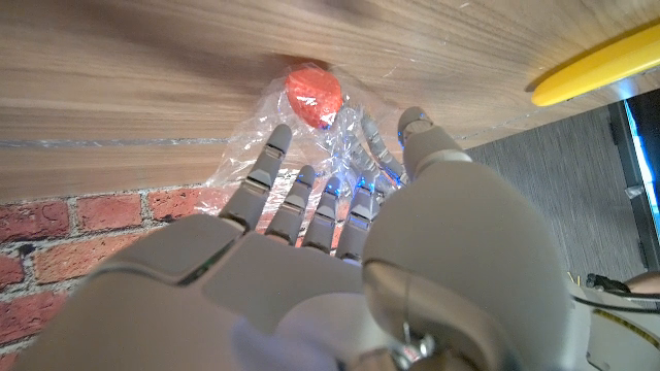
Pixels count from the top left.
Question: Looking at this photo, what's the depth of the toy banana at pixel [598, 62] in cm? Answer in JSON.
Answer: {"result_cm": 24.4}

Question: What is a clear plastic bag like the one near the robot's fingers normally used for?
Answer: It is normally used for holding, carrying or protecting things.

Question: If I'm looking through this camera, how far away is the spot at [318, 57] in cm? Answer in JSON.
Answer: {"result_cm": 16.3}

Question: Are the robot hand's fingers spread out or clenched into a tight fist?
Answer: The fingers are extended and not clenched into a tight fist.

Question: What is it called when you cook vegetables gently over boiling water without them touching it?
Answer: Steaming

Question: Between the spot at [533, 145] and the toy banana at pixel [598, 62], what's the distance in cm? Answer in JSON.
Answer: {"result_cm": 155.0}

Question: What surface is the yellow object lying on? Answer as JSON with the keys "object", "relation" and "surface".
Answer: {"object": "yellow object", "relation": "on", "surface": "wooden table"}

Question: How much distance separates the camera from the spot at [74, 75] in cm? Answer in JSON.
Answer: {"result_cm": 14.1}

